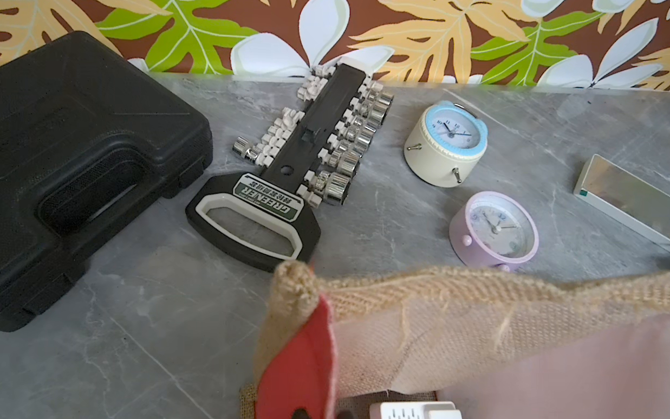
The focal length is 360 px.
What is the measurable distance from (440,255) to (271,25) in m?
0.338

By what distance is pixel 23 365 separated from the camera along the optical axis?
265mm

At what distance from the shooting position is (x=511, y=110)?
56.2cm

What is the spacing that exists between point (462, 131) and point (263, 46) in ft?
0.908

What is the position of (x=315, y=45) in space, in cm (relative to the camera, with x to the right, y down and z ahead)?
(-2.8, -20.8, 50.4)

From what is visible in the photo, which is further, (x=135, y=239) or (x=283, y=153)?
(x=283, y=153)

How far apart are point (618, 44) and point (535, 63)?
0.432ft

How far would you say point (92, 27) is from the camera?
42.7 centimetres

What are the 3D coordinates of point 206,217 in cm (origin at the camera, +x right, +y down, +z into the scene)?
(-12.4, 0.7, 34.6)

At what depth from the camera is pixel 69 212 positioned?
0.979 ft

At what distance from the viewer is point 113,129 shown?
0.317 m

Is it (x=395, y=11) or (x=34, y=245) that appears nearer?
(x=34, y=245)

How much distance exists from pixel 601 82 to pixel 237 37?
2.051 feet

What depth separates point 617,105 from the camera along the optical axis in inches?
24.82

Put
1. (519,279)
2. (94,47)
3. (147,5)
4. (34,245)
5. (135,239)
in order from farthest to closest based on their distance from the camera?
(147,5)
(94,47)
(135,239)
(34,245)
(519,279)

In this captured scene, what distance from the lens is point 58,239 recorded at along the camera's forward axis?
0.264 m

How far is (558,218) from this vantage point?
46.7 centimetres
